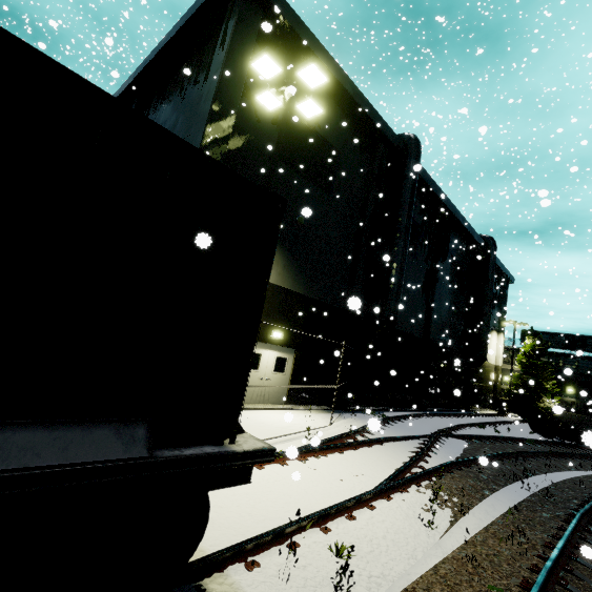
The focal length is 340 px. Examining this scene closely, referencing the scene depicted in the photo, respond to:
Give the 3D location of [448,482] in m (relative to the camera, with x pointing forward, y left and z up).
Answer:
(8.48, -3.79, -4.59)

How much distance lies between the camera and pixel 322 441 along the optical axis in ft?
29.7

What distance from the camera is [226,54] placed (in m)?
11.7

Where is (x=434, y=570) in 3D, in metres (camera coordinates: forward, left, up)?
(4.81, -1.94, -3.80)

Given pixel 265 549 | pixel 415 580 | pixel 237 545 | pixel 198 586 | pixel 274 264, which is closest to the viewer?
pixel 198 586

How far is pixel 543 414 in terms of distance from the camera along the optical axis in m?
34.2

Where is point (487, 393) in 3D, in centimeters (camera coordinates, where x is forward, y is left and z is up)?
(3691, -2092, -1055)

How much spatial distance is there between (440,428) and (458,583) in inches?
504

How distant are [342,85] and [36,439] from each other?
58.1 feet

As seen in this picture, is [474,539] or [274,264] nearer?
[474,539]

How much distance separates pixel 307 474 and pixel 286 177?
461 inches

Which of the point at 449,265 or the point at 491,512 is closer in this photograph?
the point at 491,512

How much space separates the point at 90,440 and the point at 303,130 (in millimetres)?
15755

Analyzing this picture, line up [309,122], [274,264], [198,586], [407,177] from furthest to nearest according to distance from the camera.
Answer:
1. [407,177]
2. [309,122]
3. [274,264]
4. [198,586]

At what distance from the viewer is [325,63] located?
14.7 meters

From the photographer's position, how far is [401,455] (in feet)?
32.5

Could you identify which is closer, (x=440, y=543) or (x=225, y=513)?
(x=225, y=513)

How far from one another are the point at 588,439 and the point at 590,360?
43294 millimetres

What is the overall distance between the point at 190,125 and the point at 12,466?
14238 millimetres

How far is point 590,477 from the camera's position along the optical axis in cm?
1276

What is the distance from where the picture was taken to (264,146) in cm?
1367

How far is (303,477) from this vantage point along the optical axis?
6.84 metres

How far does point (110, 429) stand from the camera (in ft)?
8.47
